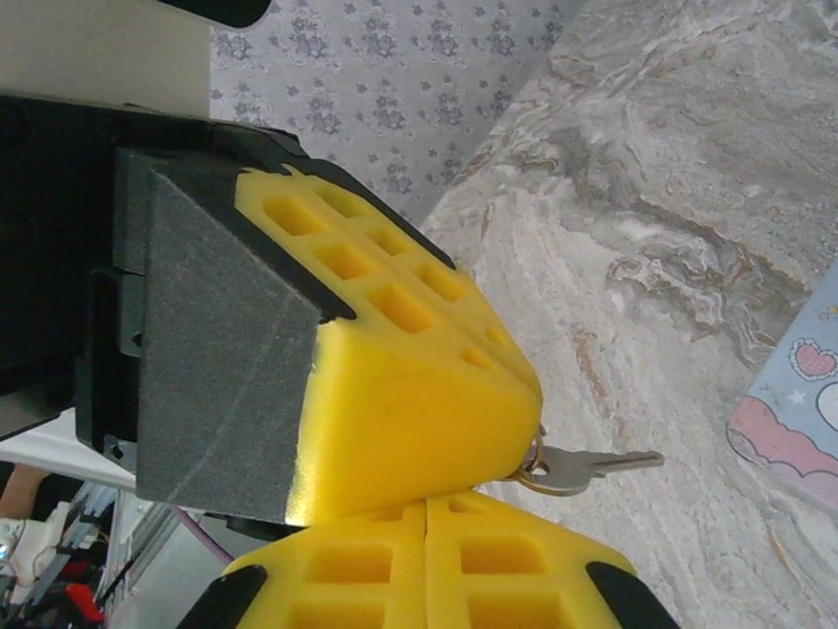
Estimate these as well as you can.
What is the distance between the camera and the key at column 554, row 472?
approx. 9.0 cm

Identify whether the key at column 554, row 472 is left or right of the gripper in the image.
right

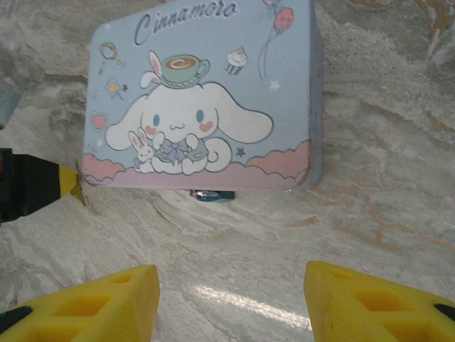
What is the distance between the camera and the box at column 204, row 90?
approx. 17.4 cm

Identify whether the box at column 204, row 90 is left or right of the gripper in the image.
left

